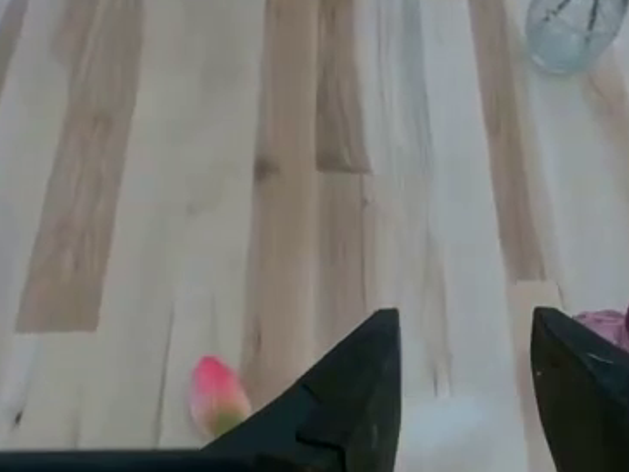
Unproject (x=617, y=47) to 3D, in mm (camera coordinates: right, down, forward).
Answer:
(271, -170, 462)

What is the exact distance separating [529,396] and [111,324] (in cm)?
26.7

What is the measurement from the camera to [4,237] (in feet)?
1.299

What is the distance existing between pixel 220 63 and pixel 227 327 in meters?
0.212

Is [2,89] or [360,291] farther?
[2,89]

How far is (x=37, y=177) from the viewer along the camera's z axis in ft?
1.358

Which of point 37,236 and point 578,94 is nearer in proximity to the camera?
point 37,236

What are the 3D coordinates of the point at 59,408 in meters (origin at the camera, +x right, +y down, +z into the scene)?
(-0.144, 0.100, 0.350)

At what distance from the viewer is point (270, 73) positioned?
0.450 m

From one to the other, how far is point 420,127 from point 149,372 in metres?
0.256

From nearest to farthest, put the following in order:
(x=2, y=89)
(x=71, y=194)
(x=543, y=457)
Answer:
1. (x=543, y=457)
2. (x=71, y=194)
3. (x=2, y=89)

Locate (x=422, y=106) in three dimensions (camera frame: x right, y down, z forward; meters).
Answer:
(0.087, -0.103, 0.437)

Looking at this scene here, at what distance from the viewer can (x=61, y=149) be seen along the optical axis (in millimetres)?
423

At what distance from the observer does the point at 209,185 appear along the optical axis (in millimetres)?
409

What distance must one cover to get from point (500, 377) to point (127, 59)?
36.2cm

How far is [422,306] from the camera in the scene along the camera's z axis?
1.209 feet

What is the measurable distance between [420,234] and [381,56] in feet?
0.534

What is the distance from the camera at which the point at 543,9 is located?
41.9 centimetres

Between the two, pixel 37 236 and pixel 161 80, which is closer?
pixel 37 236

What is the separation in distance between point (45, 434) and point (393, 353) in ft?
1.044

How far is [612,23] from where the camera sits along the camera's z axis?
1.311 feet

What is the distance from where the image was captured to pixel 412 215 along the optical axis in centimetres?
39.7

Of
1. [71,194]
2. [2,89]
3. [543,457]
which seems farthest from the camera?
[2,89]
